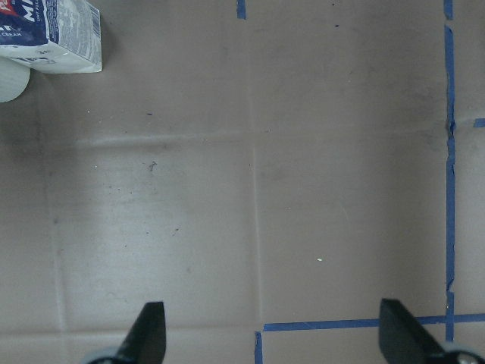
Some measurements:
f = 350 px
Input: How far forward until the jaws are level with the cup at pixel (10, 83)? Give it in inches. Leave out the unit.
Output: 9.8
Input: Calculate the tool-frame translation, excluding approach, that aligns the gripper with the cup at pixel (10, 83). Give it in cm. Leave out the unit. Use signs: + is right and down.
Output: [-27.4, -14.2]
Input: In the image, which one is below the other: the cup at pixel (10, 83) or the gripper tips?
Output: the gripper tips
